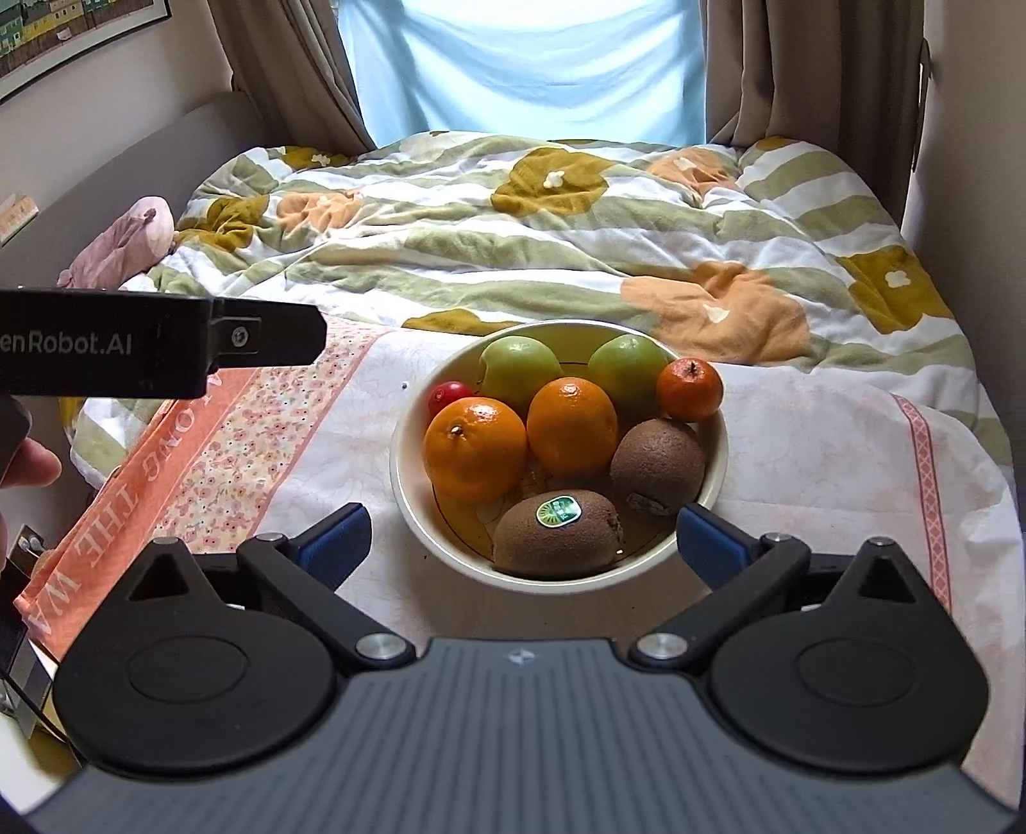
<question>Checking: how far is the bowl seen at (410, 513) from my camera right now? Report lengths in inches. If it isn't there, say "absent".</question>
<answer>approximately 9.9 inches</answer>
<question>Any stickered kiwi in view? Write 1 for yes and 0 for no.</question>
<answer>1</answer>
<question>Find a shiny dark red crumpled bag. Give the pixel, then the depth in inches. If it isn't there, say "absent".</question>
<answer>absent</answer>
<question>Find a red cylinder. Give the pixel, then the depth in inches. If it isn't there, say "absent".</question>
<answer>absent</answer>
